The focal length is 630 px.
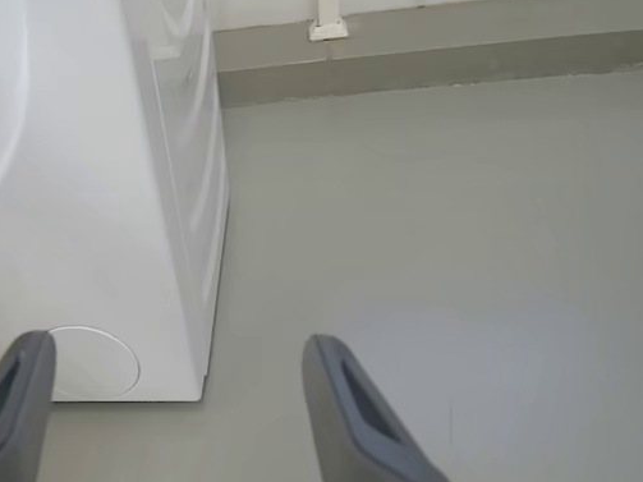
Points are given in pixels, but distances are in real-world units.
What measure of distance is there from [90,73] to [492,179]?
2.169ft

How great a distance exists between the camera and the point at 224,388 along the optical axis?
0.636 m

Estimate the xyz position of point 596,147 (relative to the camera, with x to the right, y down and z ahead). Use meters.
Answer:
(0.368, -0.129, 0.995)

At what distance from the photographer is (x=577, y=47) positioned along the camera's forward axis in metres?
1.179

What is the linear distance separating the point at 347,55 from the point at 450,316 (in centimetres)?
60.4

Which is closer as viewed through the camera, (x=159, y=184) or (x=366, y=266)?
(x=159, y=184)

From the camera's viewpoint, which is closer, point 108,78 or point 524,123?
point 108,78

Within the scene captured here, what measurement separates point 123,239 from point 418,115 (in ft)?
2.429

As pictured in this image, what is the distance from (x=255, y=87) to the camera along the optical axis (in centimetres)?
115.5

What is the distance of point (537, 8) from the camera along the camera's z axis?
1.258 metres

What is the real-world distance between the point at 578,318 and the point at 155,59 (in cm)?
49.8

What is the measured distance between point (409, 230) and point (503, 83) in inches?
18.91

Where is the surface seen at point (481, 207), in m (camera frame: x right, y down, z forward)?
(0.195, -0.042, 0.886)

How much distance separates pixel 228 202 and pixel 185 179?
1.141 feet

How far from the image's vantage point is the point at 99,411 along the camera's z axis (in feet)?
2.008

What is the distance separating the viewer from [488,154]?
100.0 centimetres

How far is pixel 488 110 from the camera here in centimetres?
111.4

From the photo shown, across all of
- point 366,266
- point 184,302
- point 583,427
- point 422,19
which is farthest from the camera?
point 422,19

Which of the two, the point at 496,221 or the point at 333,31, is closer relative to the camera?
the point at 496,221

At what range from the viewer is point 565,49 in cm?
117.9

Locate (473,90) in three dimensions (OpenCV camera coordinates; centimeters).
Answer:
(25.0, -25.9, 118.9)

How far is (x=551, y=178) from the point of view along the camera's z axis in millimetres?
934

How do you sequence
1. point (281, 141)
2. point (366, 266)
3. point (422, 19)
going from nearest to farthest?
point (366, 266) → point (281, 141) → point (422, 19)
